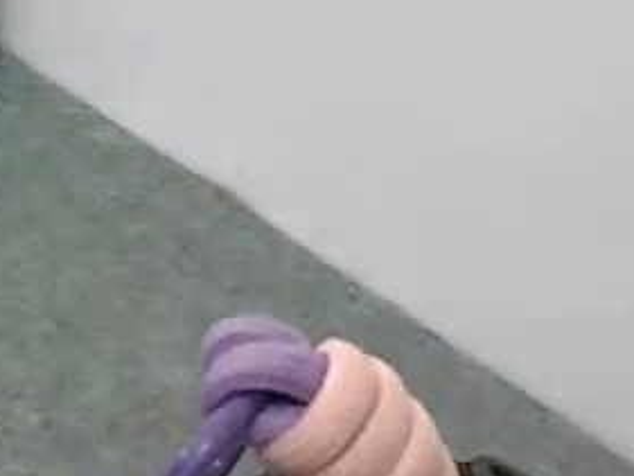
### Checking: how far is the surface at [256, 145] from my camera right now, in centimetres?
54.1 cm

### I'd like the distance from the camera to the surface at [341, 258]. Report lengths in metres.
0.537 m

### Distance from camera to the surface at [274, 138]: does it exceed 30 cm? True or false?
true

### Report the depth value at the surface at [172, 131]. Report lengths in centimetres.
57.1 cm

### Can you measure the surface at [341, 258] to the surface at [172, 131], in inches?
4.6 in

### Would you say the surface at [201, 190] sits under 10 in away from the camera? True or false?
false

